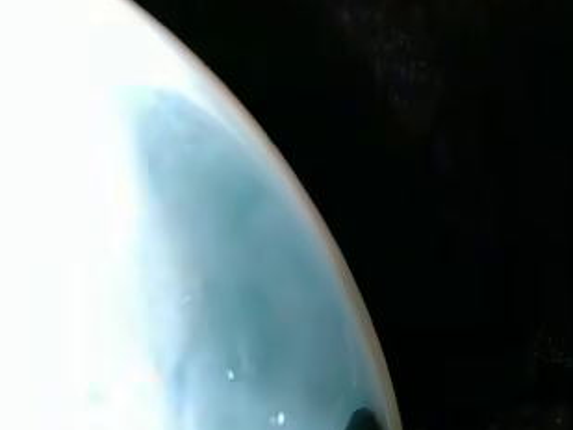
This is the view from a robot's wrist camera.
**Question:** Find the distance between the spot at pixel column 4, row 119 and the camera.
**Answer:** 11.0 cm

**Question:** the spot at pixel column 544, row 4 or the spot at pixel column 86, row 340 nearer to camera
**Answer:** the spot at pixel column 544, row 4

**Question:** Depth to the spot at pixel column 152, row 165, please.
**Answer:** 10.1 cm

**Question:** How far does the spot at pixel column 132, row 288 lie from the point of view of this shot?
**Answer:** 10.8 cm

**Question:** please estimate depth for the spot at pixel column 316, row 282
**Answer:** 9.3 cm

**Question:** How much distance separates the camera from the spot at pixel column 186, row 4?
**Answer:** 10.0 cm

